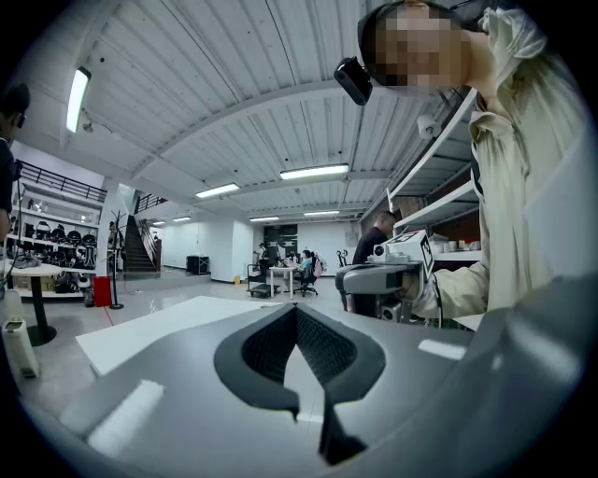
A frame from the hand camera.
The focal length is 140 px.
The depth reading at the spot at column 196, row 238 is 5.08 meters.
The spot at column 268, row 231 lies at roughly 5.52 meters from the camera.
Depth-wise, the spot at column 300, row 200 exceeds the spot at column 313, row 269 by 1.10 meters.
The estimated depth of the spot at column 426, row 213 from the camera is 1.15 meters.
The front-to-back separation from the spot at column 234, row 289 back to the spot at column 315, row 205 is 1.11 meters.
